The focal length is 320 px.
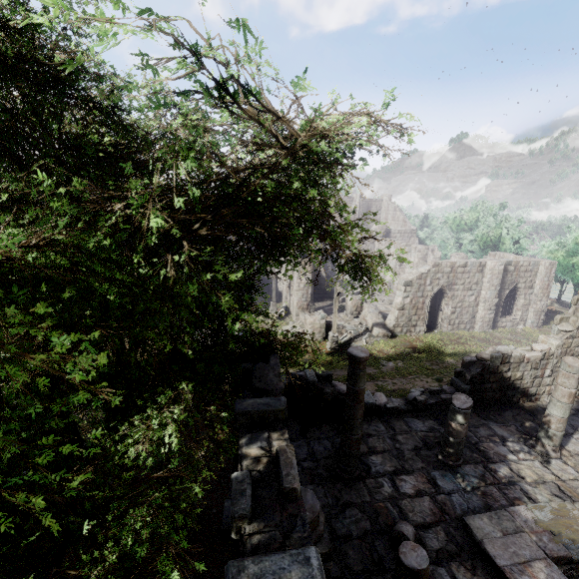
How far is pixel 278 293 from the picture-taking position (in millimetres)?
37832

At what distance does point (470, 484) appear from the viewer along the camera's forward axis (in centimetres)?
922

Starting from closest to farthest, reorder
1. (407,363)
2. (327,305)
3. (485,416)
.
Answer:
(485,416), (407,363), (327,305)

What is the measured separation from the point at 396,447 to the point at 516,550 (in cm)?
389

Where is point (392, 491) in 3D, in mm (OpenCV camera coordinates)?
(2950, 5748, 8999)

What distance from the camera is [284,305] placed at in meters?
32.4

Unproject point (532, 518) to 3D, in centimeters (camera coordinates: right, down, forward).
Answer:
(607, 571, 783)

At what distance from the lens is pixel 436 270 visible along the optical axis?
79.6ft

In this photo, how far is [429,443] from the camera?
428 inches

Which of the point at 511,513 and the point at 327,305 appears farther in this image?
the point at 327,305

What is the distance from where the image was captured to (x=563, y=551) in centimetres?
713

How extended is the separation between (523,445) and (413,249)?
2627 cm

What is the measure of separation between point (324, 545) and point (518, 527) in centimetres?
526

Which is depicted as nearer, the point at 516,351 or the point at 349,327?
the point at 516,351

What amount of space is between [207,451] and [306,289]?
54.7 feet

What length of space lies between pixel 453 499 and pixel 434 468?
1085 millimetres

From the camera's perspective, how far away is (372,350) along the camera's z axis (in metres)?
22.3

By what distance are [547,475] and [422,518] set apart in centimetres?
465

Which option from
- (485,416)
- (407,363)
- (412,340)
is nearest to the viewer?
(485,416)

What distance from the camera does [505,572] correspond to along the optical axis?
669 cm

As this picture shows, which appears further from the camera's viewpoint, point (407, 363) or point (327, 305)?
point (327, 305)

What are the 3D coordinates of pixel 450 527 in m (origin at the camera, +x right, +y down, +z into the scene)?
(4.10, 6.04, 8.00)

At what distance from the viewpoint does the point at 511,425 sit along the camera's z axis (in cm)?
1183
